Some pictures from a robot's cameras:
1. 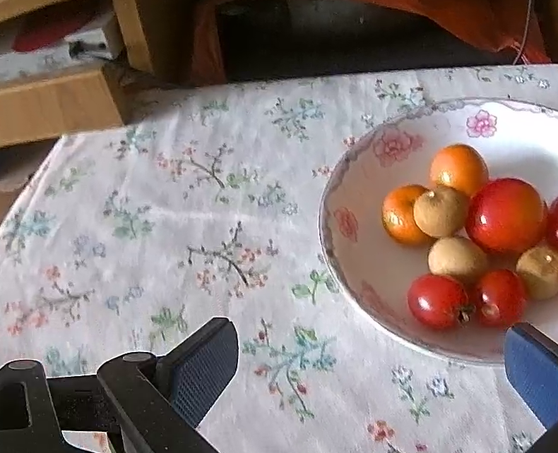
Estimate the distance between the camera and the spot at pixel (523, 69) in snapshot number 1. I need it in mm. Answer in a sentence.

The distance from the camera to the spot at pixel (523, 69) in snapshot number 1 is 372 mm.

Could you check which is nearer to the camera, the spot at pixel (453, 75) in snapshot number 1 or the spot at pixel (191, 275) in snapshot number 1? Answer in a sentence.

The nearer to the camera, of the spot at pixel (453, 75) in snapshot number 1 and the spot at pixel (191, 275) in snapshot number 1, is the spot at pixel (191, 275) in snapshot number 1.

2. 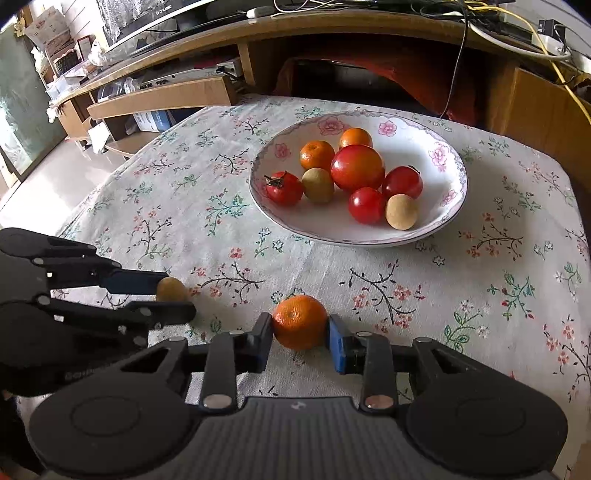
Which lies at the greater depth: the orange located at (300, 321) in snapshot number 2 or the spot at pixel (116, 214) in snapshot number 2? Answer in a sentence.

Between the spot at pixel (116, 214) in snapshot number 2 and the orange located at (300, 321) in snapshot number 2, the one that lies farther from the camera is the spot at pixel (116, 214) in snapshot number 2.

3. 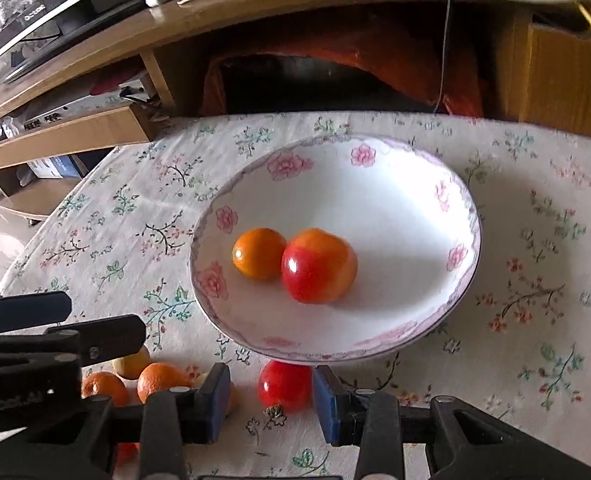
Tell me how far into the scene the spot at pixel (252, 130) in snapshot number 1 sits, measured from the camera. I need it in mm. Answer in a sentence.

The distance from the camera to the spot at pixel (252, 130) in snapshot number 1 is 392 mm.

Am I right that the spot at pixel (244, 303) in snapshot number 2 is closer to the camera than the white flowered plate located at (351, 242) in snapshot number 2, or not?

No

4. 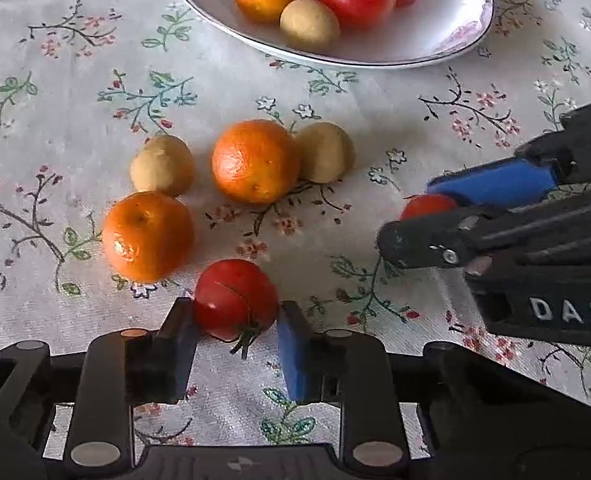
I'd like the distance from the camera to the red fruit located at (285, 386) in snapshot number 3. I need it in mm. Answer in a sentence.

The depth of the red fruit located at (285, 386) in snapshot number 3 is 173 mm.

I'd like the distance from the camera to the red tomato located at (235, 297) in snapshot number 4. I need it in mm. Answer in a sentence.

The red tomato located at (235, 297) in snapshot number 4 is at a depth of 150 mm.

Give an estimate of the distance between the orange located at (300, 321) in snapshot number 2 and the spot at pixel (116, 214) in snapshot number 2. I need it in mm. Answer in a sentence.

Measured point to point, the orange located at (300, 321) in snapshot number 2 and the spot at pixel (116, 214) in snapshot number 2 are 262 mm apart.

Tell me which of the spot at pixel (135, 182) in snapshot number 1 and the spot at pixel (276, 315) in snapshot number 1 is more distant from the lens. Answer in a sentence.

Comparing the spot at pixel (276, 315) in snapshot number 1 and the spot at pixel (135, 182) in snapshot number 1, the more distant object is the spot at pixel (135, 182) in snapshot number 1.

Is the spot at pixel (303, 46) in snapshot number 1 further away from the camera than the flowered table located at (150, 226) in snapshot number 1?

Yes

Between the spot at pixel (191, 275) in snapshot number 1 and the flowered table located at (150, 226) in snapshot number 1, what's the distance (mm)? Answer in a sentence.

distance from the spot at pixel (191, 275) in snapshot number 1 to the flowered table located at (150, 226) in snapshot number 1 is roughly 54 mm

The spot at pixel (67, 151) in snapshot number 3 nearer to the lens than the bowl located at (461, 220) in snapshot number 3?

No

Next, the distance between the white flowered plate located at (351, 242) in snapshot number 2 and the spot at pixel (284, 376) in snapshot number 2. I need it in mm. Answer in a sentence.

From the white flowered plate located at (351, 242) in snapshot number 2 to the spot at pixel (284, 376) in snapshot number 2 it is 91 mm.

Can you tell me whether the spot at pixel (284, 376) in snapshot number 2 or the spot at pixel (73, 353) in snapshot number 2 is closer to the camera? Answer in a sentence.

Comparing the spot at pixel (284, 376) in snapshot number 2 with the spot at pixel (73, 353) in snapshot number 2, the nearer to the camera is the spot at pixel (73, 353) in snapshot number 2.

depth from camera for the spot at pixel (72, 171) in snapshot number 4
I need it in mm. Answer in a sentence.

The z-distance from the camera to the spot at pixel (72, 171) in snapshot number 4 is 188 mm.

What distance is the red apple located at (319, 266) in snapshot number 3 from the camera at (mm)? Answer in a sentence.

The distance from the camera to the red apple located at (319, 266) in snapshot number 3 comes out to 199 mm.

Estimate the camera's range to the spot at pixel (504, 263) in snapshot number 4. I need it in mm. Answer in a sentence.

The camera sees the spot at pixel (504, 263) in snapshot number 4 at a depth of 107 mm.

